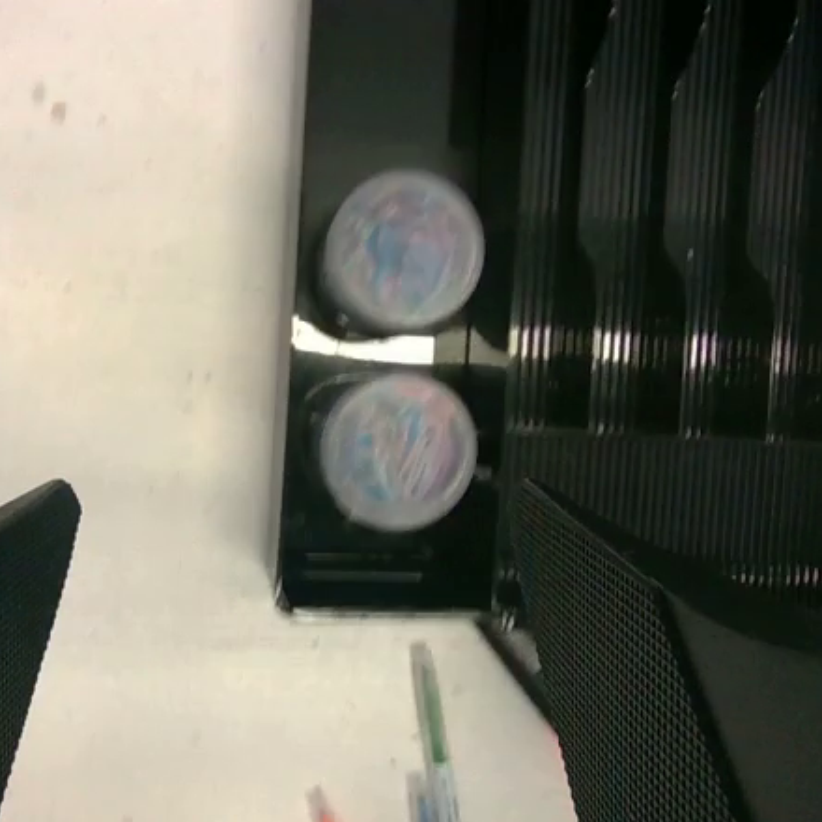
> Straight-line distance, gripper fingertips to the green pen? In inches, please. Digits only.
9.7
